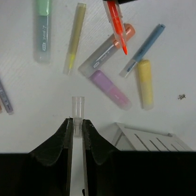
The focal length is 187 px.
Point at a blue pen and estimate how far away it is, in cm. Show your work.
Pixel: (142, 50)
Edges: (122, 76), (162, 24)
Apparent size = √((162 − 122)² + (76 − 24)²) = 66 px
Physical size ≈ 11.8 cm
Distance from the camera = focal length × physical size / apparent size = 187 × 11.8 / 66 = 33.4 cm
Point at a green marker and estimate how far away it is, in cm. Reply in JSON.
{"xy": [42, 21], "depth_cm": 28.0}
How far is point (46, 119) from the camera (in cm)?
36.7
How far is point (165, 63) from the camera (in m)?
0.382
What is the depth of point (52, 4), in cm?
28.4
